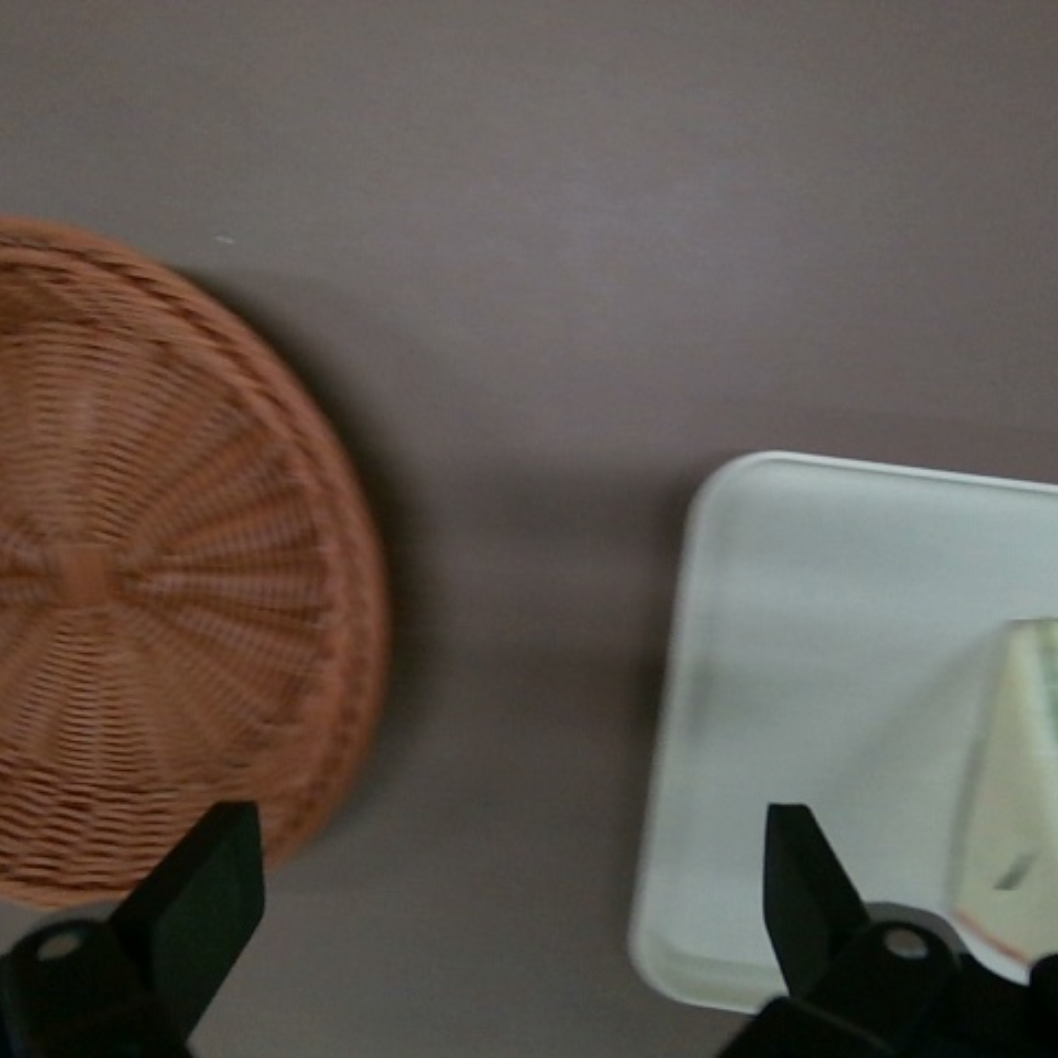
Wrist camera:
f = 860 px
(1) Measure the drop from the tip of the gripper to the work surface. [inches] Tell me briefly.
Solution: To bring its tips level with the work surface, the hand must descend 8.5 inches.
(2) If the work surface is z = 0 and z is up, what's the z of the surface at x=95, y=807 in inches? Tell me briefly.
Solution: Measured up from the work surface, the surface at x=95, y=807 is at 0.6 inches.
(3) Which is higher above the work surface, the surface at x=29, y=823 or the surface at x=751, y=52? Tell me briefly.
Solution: Of the surface at x=29, y=823 and the surface at x=751, y=52, the surface at x=29, y=823 is higher.
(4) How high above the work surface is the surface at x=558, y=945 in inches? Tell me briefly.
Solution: Relative to the work surface, the height of the surface at x=558, y=945 is 0.0 inches.
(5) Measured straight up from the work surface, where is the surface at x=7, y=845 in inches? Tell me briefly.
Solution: Measured up from the work surface, the surface at x=7, y=845 is at 1.4 inches.
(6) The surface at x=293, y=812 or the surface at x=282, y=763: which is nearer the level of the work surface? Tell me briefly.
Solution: The one that's lower is the surface at x=282, y=763.
